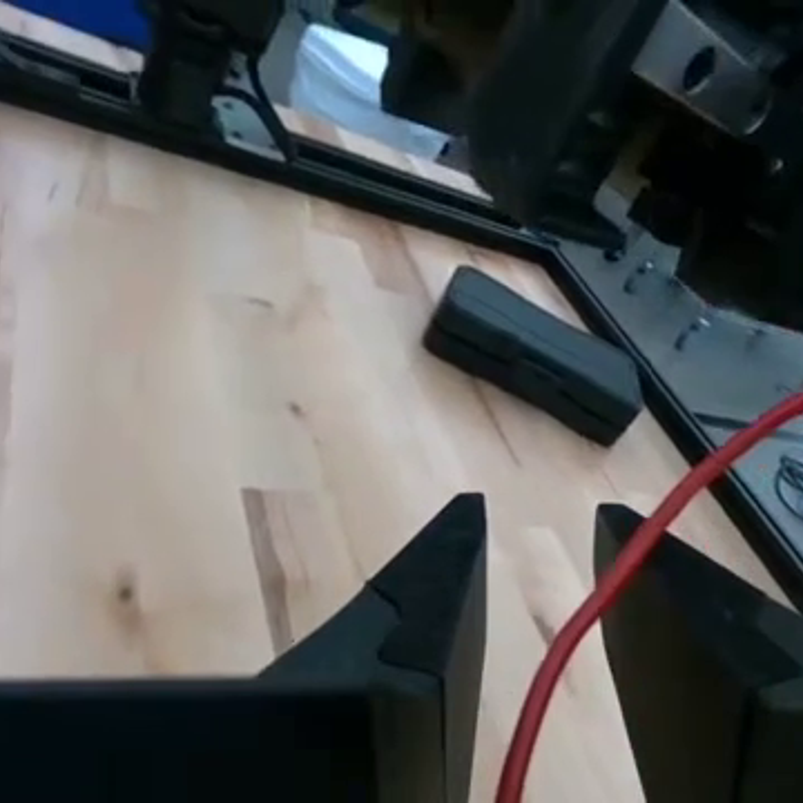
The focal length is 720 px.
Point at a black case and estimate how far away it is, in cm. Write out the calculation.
Position in the image: (496, 333)
Edges: (440, 303), (638, 411)
Apparent size = √((638 − 440)² + (411 − 303)²) = 226 px
Real size ≈ 15.5 cm
Depth = focal length × real size ÷ apparent size = 720 × 15.5 ÷ 226 = 49.4 cm
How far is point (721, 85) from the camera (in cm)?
10.4
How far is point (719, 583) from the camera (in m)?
0.077
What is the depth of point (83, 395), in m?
0.319
